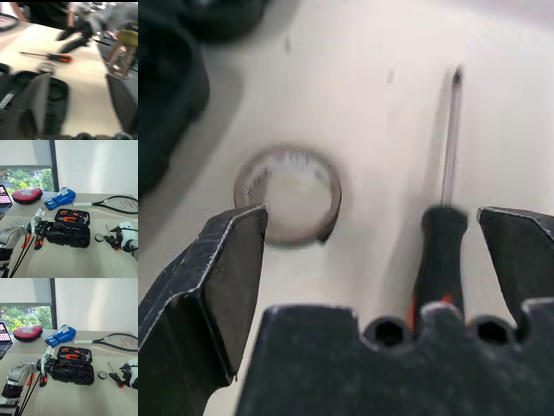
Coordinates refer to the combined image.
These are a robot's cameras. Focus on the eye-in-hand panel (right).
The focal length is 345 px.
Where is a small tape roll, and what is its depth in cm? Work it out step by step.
Location: (289, 193)
Edges: (234, 196), (341, 196)
Size in pixels = 341 - 234 = 107 px
Physical size: about 4.9 cm
Depth = focal length * physical size / size in pixels = 345 * 4.9 / 107 = 15.8 cm
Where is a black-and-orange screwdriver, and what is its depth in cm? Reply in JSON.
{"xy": [442, 222], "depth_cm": 15.7}
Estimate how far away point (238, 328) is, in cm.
7.3
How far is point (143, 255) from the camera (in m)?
0.14
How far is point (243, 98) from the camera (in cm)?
17.9
